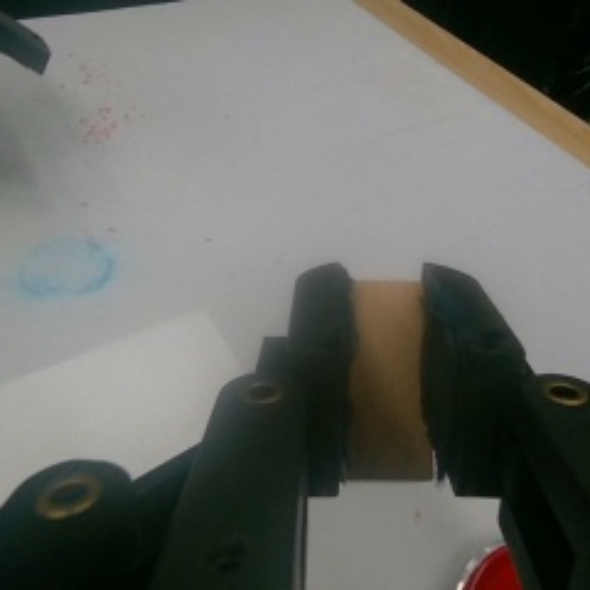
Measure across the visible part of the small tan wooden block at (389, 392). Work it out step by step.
Real size ≈ 3.5 cm
Edges: (389, 283), (389, 478)
Size in pixels = 478 − 283 = 195 px
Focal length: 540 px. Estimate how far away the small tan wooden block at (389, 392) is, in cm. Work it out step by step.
Depth = focal length × real size ÷ size in pixels = 540 × 3.5 ÷ 195 = 9.7 cm
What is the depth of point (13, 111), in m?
0.374
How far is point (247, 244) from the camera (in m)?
0.324
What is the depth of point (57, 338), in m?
0.265
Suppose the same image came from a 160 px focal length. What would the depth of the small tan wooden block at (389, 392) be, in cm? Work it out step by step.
Depth = focal length × real size ÷ size in pixels = 160 × 3.5 ÷ 195 = 2.9 cm
